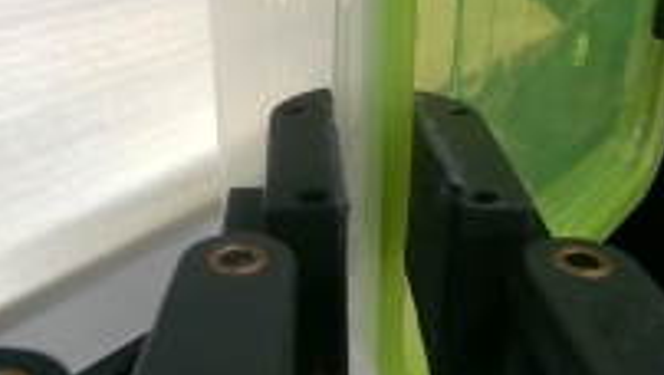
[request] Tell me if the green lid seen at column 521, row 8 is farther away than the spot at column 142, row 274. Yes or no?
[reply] No
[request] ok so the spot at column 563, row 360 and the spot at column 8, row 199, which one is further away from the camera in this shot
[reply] The spot at column 8, row 199
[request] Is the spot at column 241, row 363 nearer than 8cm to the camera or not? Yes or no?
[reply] Yes
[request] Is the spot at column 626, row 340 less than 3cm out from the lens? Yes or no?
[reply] No
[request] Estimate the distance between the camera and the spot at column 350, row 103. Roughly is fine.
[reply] 11cm
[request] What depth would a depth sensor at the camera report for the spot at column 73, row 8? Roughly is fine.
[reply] 41cm
